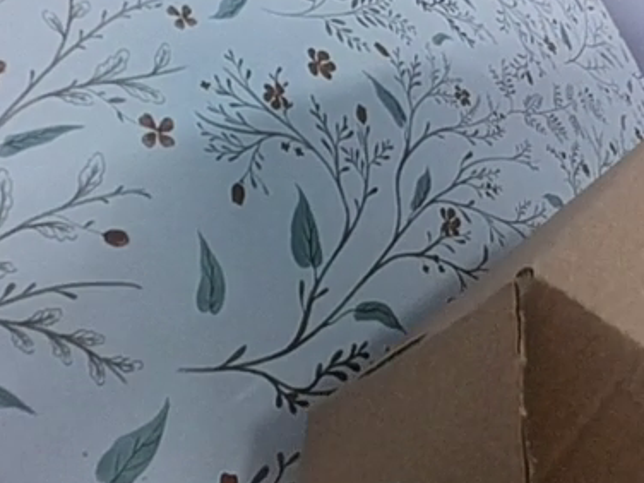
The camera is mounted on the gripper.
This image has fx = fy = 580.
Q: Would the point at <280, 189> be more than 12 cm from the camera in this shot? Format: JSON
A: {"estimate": true}
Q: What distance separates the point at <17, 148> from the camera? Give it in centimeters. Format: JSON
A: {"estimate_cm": 15.8}
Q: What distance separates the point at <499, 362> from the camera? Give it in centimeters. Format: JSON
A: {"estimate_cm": 10.2}
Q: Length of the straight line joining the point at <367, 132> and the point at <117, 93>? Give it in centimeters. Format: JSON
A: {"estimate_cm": 11.5}
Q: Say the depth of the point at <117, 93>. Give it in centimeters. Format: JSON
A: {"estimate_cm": 18.5}
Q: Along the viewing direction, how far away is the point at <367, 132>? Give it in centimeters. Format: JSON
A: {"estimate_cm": 25.7}
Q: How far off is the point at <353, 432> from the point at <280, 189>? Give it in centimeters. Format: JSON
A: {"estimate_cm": 9.9}
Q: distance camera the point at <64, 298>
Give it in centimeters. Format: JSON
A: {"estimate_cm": 15.5}
